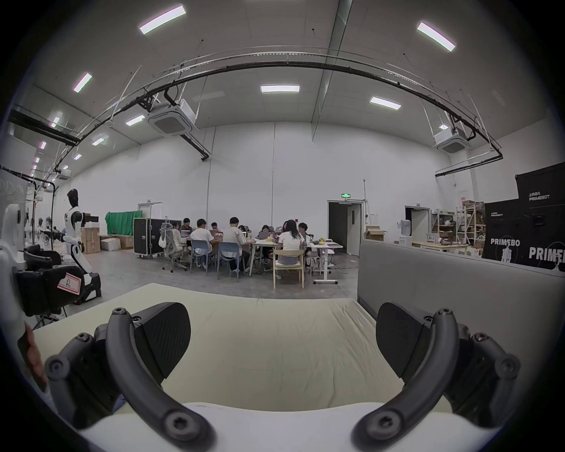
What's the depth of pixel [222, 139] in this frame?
Somewhere near 6.13 m.
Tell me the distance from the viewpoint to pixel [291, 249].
2.91 m.
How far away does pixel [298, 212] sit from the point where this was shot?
Around 6.09 m.
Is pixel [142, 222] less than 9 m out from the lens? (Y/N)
Y
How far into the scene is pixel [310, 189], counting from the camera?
Estimated at 6.10 m.
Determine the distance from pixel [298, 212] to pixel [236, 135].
About 4.10 m, straight-line.
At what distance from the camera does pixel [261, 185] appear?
It's about 6.10 m away.
